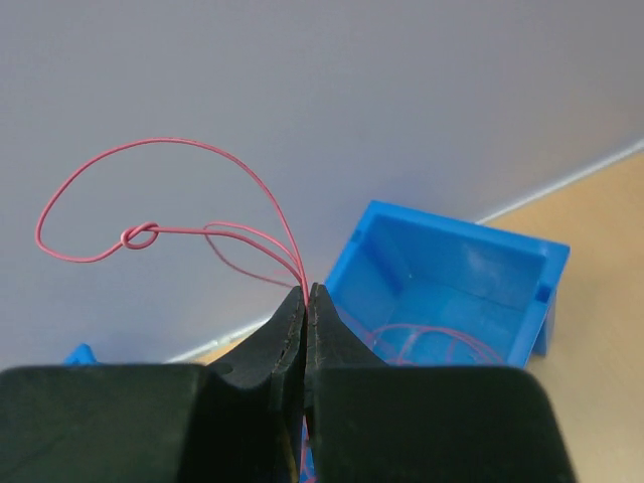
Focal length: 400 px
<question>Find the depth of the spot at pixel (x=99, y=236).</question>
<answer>317 mm</answer>
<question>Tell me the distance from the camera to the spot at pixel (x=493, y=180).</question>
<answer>367 mm</answer>
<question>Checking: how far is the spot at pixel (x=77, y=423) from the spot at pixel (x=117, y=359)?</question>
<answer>507 mm</answer>
